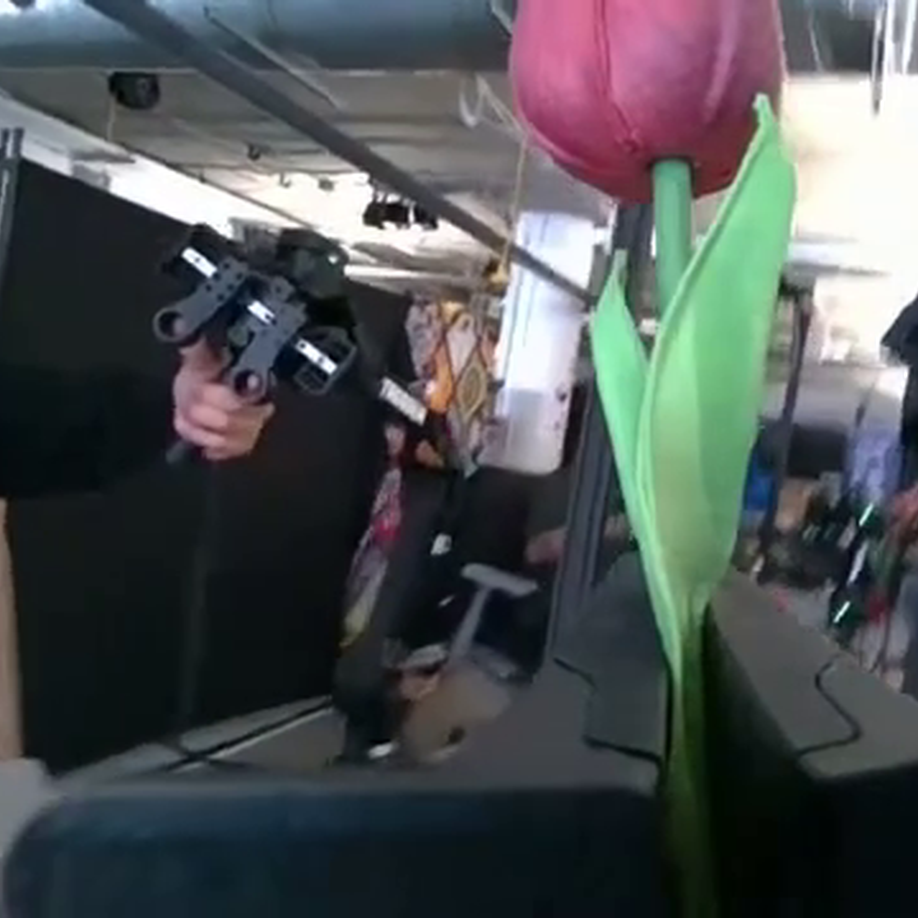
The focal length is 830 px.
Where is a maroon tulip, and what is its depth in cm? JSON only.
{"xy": [648, 93], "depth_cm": 9.7}
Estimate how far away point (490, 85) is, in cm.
421.3
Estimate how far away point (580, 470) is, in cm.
91.2
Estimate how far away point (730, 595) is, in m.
0.088
